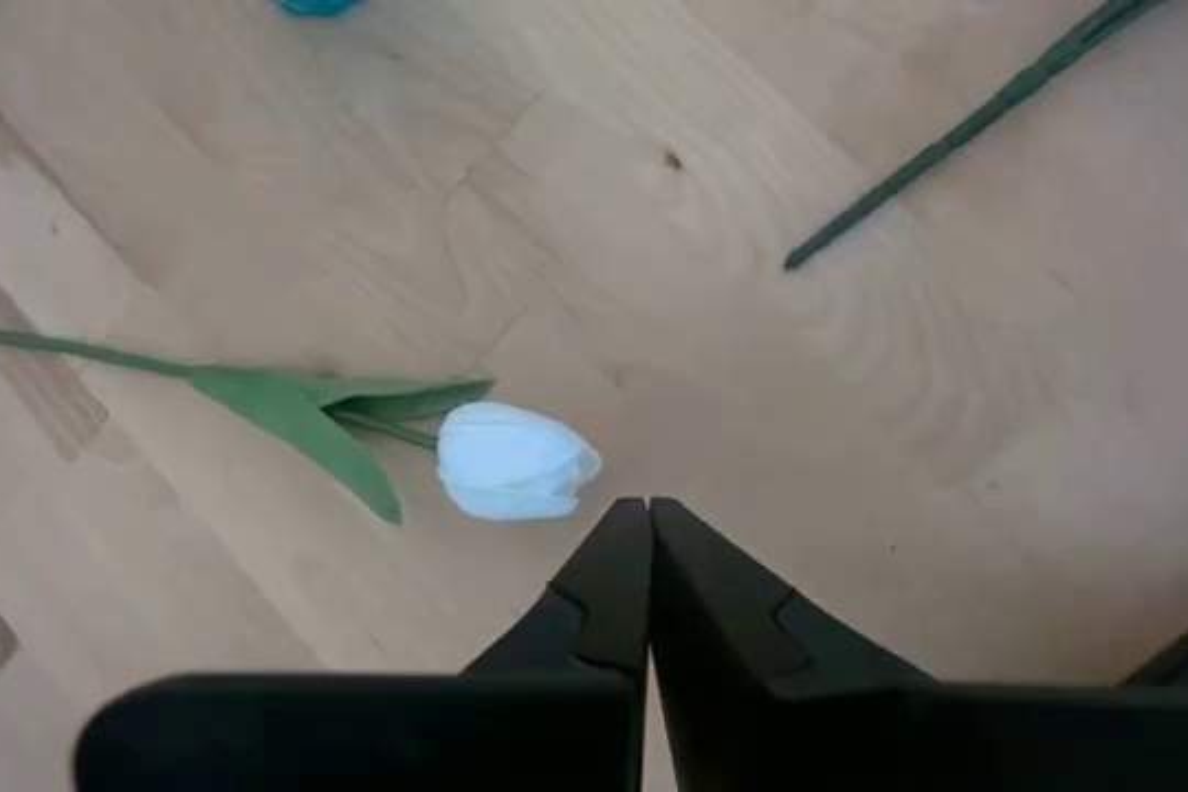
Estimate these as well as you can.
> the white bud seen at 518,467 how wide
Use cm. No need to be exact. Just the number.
4
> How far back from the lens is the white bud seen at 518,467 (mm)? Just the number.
200
